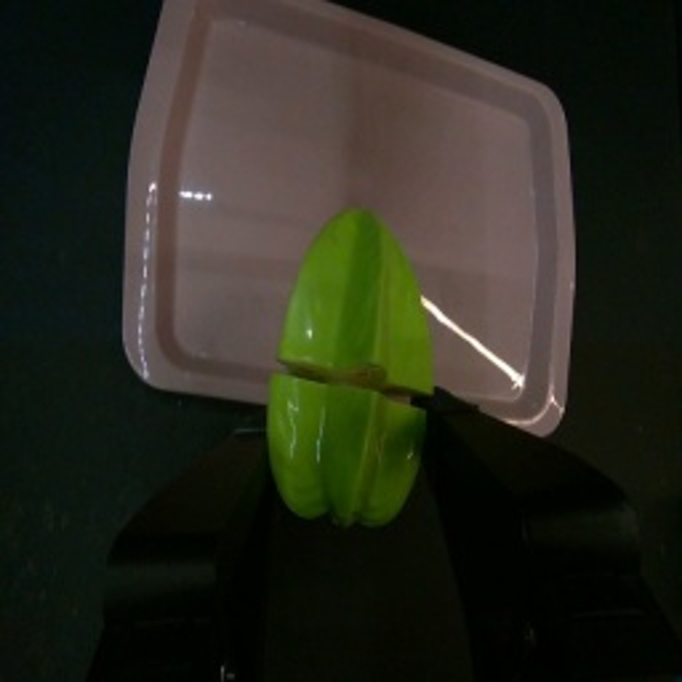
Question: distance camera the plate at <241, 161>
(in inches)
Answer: 7 inches

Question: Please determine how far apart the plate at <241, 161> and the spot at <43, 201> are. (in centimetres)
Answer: 8 centimetres

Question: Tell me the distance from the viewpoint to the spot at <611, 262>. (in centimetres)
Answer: 23 centimetres

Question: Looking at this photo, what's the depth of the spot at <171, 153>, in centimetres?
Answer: 17 centimetres

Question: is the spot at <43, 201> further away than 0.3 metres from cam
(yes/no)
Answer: no

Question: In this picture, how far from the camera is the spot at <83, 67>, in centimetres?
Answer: 17 centimetres

